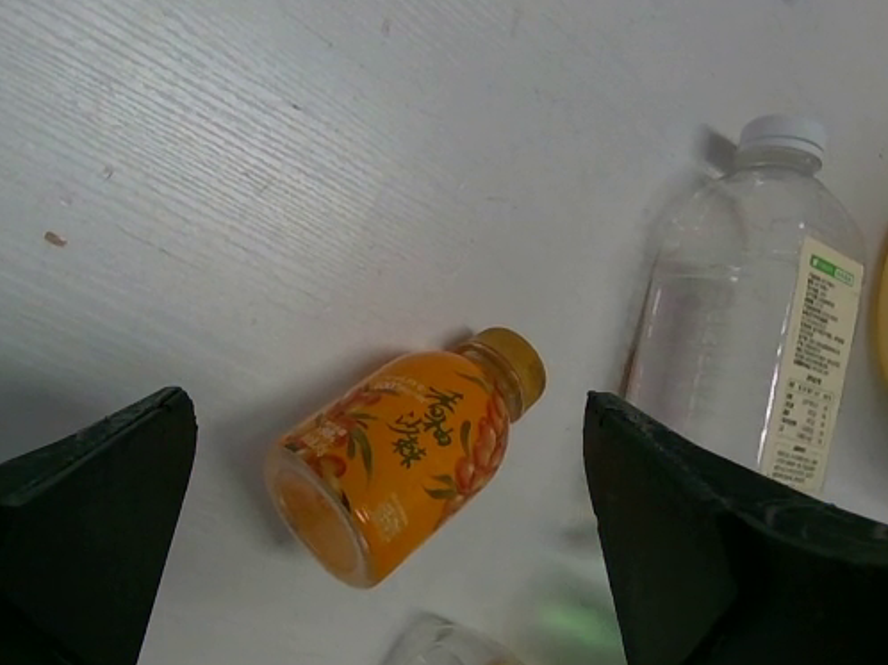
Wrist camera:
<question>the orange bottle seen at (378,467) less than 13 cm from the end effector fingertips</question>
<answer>yes</answer>
